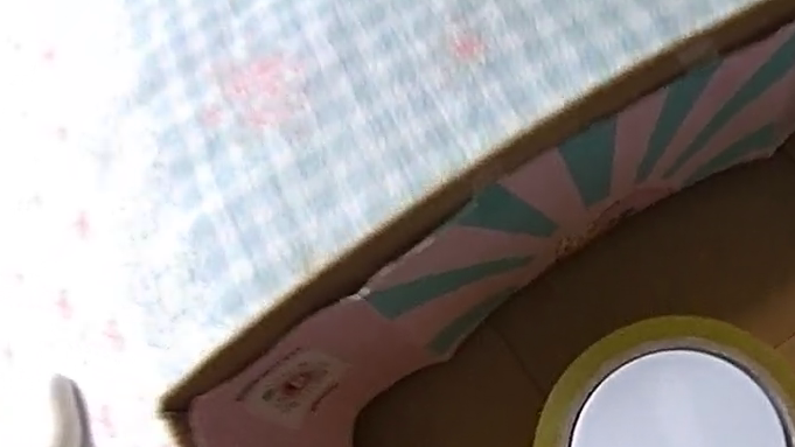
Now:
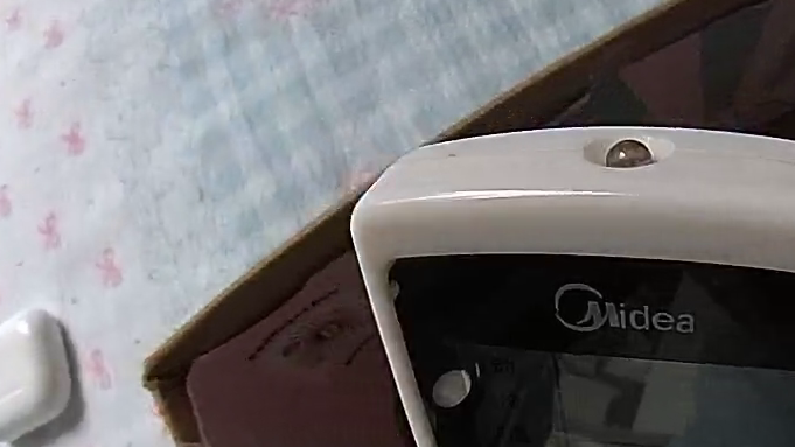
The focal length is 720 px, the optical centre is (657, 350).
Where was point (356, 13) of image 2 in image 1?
[317, 124]
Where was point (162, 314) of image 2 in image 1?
[162, 375]
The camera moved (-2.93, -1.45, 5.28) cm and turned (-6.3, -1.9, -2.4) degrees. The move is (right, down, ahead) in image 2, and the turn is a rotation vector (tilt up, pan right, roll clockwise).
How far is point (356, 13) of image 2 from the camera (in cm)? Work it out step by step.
Match in image 1: (317, 124)
Lens distortion: too large to triangulate
Depth by eye ~ 25.1 cm
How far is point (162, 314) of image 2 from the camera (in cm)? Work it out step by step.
Match in image 1: (162, 375)
Lens distortion: too large to triangulate
Depth by eye ~ 23.4 cm
